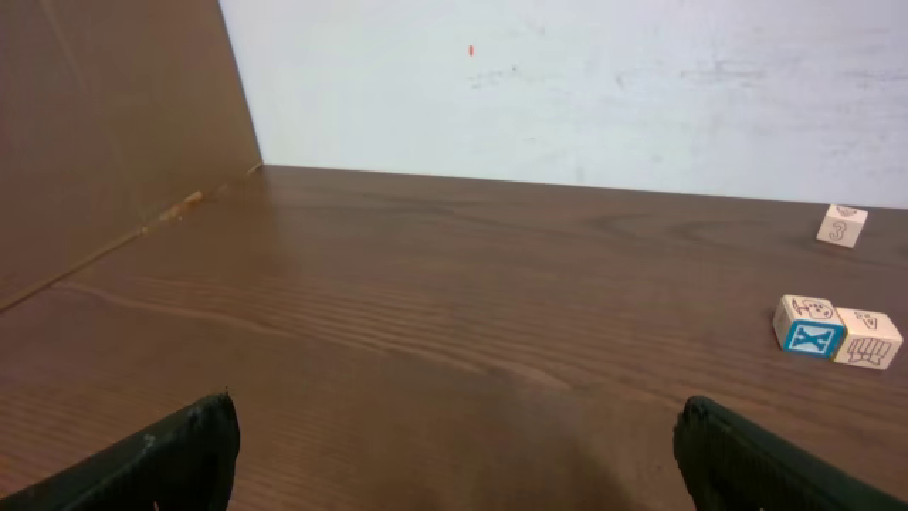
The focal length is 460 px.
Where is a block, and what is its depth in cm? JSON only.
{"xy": [809, 327], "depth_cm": 31.7}
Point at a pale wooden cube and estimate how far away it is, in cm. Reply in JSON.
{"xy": [846, 219], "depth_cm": 43.7}
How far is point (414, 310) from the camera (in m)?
0.401
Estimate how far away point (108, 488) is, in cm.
6.2
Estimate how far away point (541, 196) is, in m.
0.587
